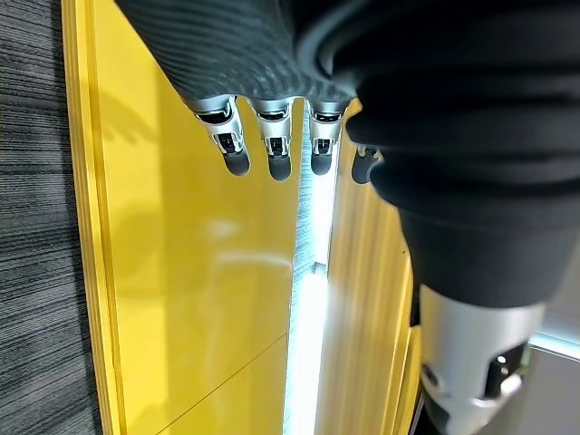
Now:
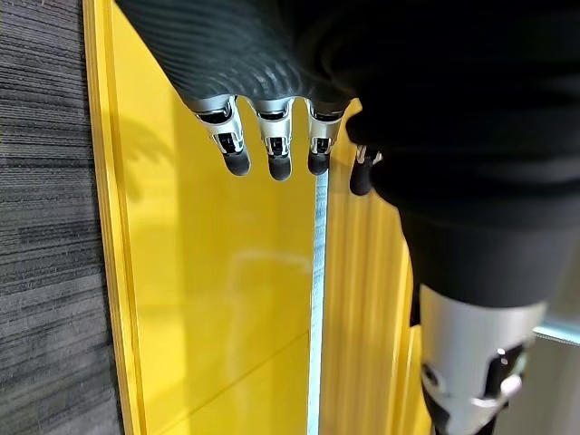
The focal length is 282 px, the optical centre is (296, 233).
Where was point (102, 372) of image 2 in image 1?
[78, 382]
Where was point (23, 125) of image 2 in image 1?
out of view
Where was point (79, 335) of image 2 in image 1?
[52, 346]
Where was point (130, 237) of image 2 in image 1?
[111, 254]
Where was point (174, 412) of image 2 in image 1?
[155, 422]
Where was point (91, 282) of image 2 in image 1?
[64, 291]
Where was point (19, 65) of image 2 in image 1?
out of view
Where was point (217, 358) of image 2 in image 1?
[199, 366]
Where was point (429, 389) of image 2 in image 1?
on the gripper
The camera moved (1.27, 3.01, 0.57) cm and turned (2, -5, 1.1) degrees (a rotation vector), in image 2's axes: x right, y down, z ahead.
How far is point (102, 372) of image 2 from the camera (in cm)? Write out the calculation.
Match in image 1: (78, 382)
Lens distortion: small
Without the rotation = (78, 382) rotated by (-2, 5, -1.1) degrees = (114, 389)
Disparity in y = 389 - 372 = 17 px
Pixels from centre = 389 - 233 = 156 px
Depth = (focal length * move down - pixels from centre * move ahead) / disparity = (282 * 3.01 - 156 * 0.57) / 17 = (848.82 - 88.92) / 17 = 759.9 / 17 = 44.7 cm
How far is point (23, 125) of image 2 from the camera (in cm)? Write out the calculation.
Match in image 1: out of view, so can't triangulate
Depth ≈ 32.6 cm
